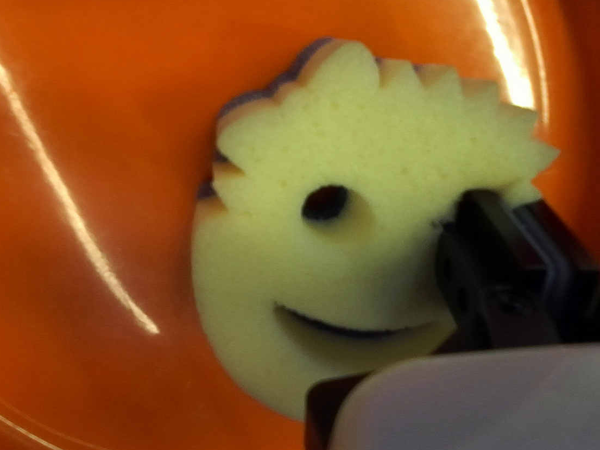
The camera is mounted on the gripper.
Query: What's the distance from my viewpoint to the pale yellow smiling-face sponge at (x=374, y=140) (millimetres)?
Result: ~142 mm
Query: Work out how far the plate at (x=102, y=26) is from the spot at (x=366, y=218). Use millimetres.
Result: ~91 mm
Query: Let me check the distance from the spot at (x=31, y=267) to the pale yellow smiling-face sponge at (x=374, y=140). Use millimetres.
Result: ~115 mm
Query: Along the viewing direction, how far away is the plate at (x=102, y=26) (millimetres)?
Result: ~159 mm
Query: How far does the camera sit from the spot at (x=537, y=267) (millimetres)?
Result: ~119 mm
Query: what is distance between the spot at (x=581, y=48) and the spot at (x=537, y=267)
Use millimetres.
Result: ~87 mm
